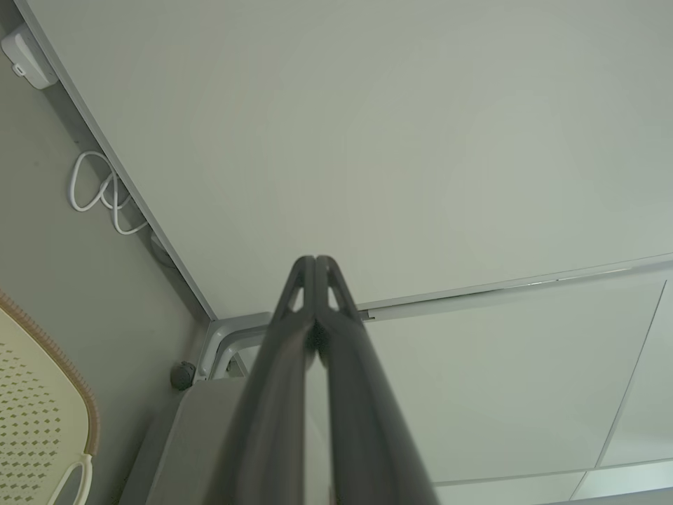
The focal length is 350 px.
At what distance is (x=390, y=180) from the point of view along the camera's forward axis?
69.6cm

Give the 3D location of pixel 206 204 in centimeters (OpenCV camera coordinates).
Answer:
(-27.4, -10.2, 71.5)

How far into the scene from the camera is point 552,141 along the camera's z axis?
0.65m

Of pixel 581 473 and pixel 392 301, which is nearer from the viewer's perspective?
pixel 392 301

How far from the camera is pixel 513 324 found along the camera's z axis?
37.45 inches

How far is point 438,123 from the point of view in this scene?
2.065 feet

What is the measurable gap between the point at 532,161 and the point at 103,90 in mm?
812

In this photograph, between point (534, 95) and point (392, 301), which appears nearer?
point (534, 95)

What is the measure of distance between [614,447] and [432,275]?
116.7cm

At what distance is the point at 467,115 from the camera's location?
621mm

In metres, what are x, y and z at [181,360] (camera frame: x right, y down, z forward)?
(-0.384, 0.269, 0.843)

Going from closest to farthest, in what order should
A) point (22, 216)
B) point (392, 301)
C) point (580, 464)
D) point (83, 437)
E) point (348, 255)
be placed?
point (83, 437)
point (22, 216)
point (348, 255)
point (392, 301)
point (580, 464)

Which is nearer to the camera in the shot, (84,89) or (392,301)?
(84,89)

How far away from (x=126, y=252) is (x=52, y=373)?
1.310ft

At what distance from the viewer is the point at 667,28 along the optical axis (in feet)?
1.76

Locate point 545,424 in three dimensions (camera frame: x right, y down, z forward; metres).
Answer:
(0.763, 0.629, 1.266)

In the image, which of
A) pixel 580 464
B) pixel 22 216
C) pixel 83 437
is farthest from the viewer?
pixel 580 464

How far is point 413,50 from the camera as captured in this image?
0.56 metres

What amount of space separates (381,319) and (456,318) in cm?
20.0

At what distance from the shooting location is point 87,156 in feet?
2.25

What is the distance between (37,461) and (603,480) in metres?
1.86

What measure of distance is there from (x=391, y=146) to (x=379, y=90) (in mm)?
106

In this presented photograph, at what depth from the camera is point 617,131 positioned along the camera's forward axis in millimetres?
641
